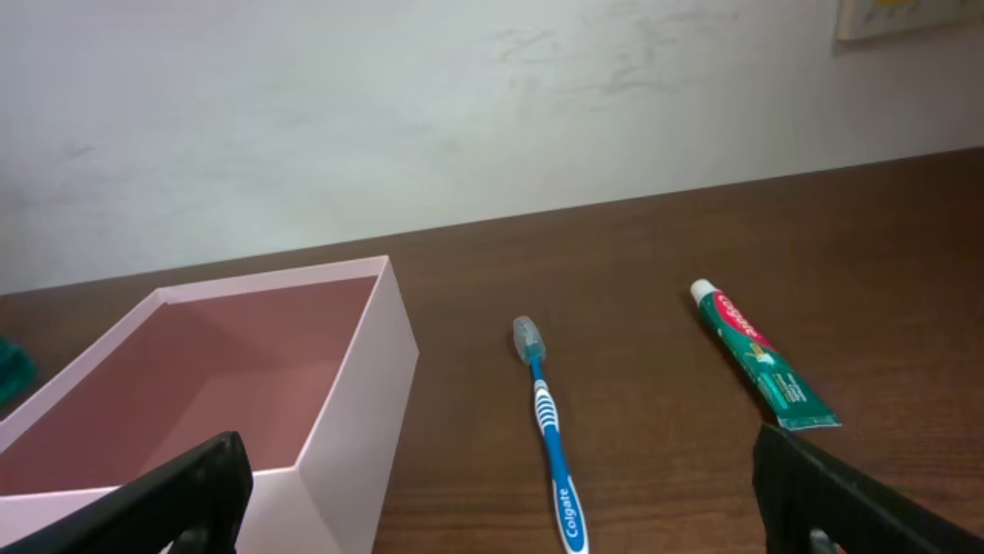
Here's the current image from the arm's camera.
Input: Counting pixel columns from the left edge, does the toothpaste tube come before the middle column?
Output: no
Input: Is the toothpaste tube most distant from the left or right edge of the photo?
Output: left
